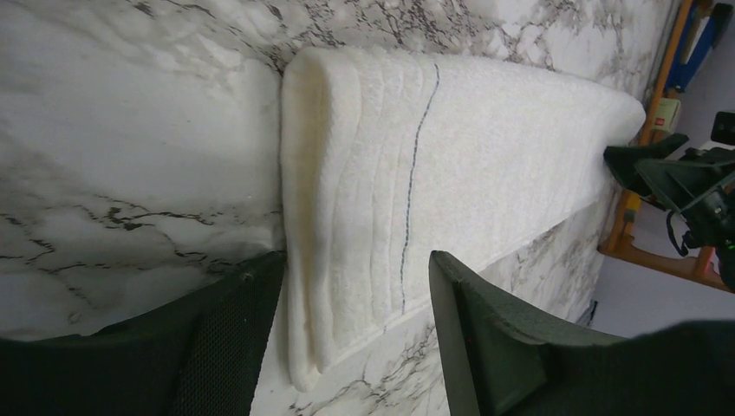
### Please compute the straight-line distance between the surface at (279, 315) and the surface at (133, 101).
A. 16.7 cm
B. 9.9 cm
B.

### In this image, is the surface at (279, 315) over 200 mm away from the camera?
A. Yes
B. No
B.

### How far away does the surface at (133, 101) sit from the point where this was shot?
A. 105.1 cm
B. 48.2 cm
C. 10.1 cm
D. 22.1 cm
C.

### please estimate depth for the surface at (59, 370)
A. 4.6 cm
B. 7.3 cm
A.

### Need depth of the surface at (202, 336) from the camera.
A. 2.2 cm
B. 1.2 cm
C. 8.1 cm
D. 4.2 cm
C.

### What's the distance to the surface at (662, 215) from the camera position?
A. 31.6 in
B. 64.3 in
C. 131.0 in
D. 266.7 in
A.

